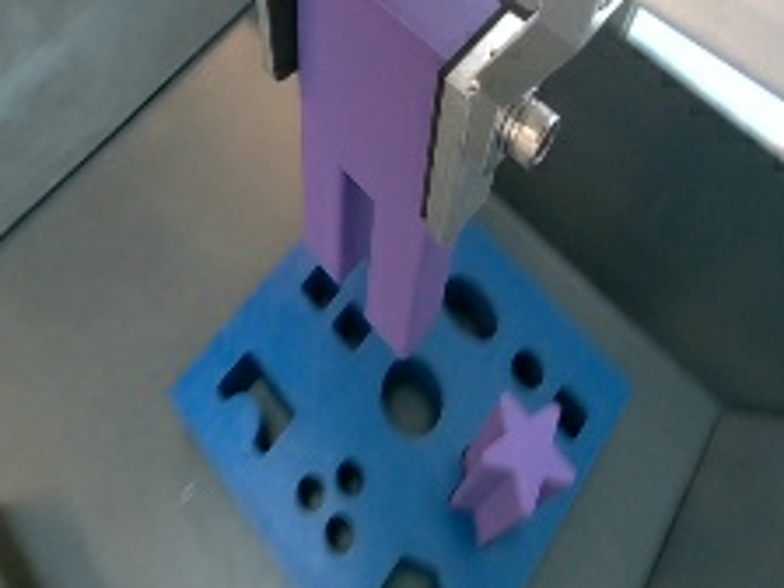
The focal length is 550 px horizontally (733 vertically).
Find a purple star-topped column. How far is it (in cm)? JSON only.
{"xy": [512, 467], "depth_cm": 25.8}
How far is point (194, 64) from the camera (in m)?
0.552
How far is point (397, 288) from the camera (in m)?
0.172
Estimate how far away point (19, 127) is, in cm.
47.9
